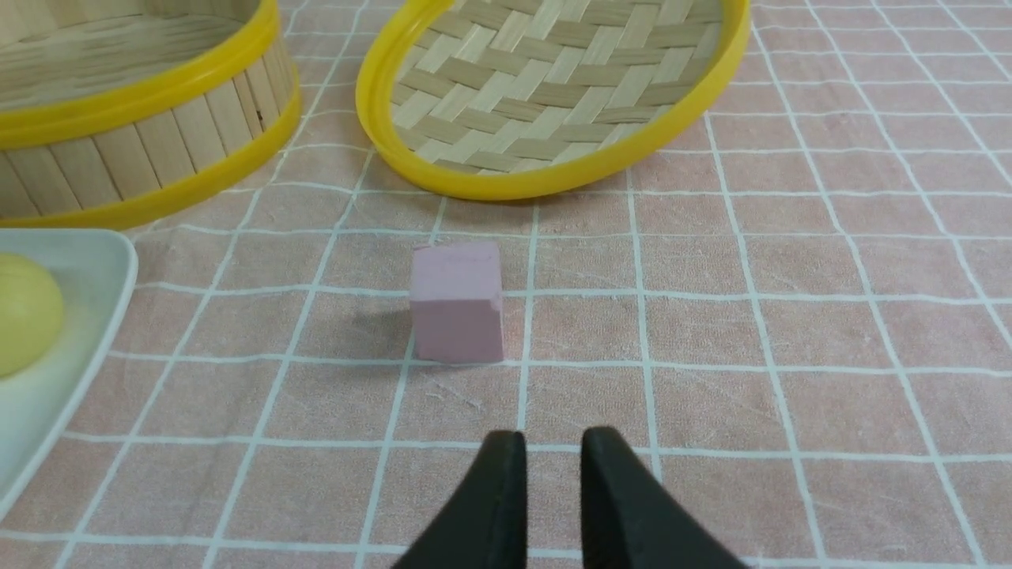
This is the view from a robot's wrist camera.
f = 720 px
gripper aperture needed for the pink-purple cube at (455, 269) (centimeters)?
3.4

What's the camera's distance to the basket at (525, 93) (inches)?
16.7

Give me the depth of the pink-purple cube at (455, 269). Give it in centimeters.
28.1

